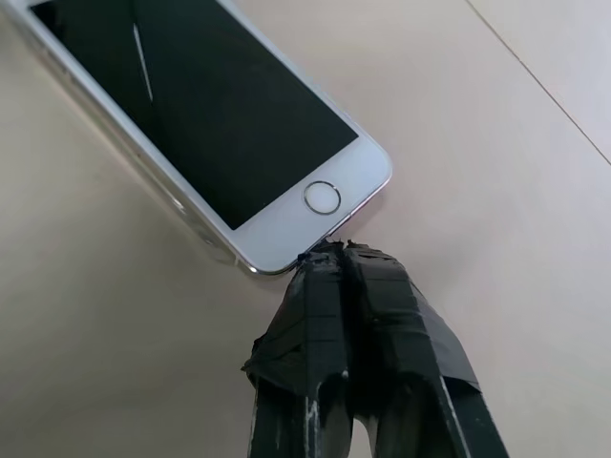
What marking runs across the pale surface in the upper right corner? A thin, dark, straight line runs diagonally across it.
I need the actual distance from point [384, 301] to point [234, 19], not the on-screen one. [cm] 10.7cm
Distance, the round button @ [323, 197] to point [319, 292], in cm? 4.7cm
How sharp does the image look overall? Somewhat soft and slightly blurry
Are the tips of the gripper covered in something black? Yes, the gripper's tips are wrapped in black material that looks like tape.
